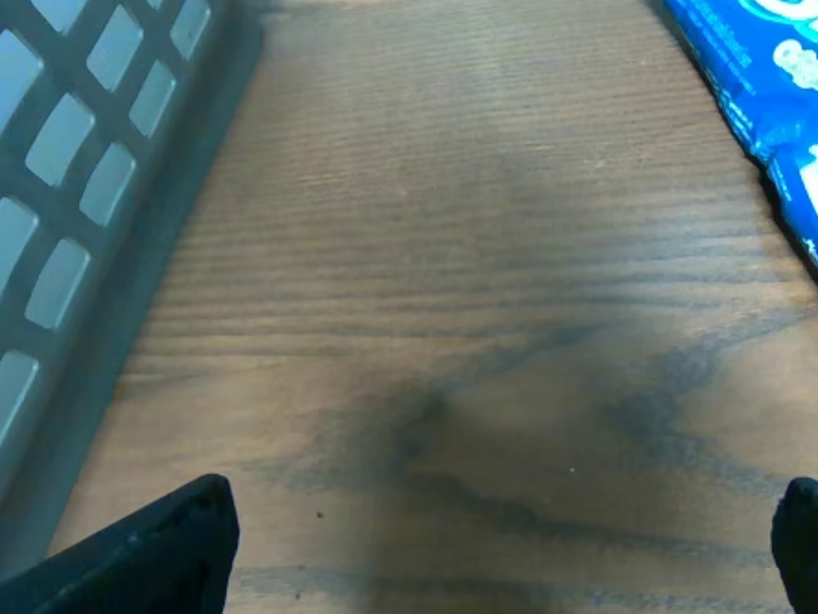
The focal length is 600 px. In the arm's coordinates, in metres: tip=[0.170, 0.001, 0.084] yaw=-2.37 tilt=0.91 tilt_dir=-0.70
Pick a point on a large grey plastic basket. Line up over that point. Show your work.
Large grey plastic basket: pixel (80, 63)
Where the gripper would land: (534, 544)
Offset right in the picture ≈ -0.123 m
Offset up in the picture ≈ 0.122 m
Picture right, in the arm's axes = (cos(yaw), sin(yaw)) = (cos(-2.37), sin(-2.37)) = (-0.717, -0.697)
Picture up, in the arm's axes = (-sin(yaw), cos(yaw)) = (0.697, -0.717)
Move = offset right · picture right + offset up · picture up = -0.123 · (-0.717, -0.697) + 0.122 · (0.697, -0.717) = (0.173, -0.002) m
Target = tip + move = (0.170, 0.001) + (0.173, -0.002) = (0.343, -0.001) m
Distance to move = √(0.173² + (-0.002)²) = 0.173 m
Lined up to begin with (within 0.02 m)? 0.173 ≥ 0.02, so no
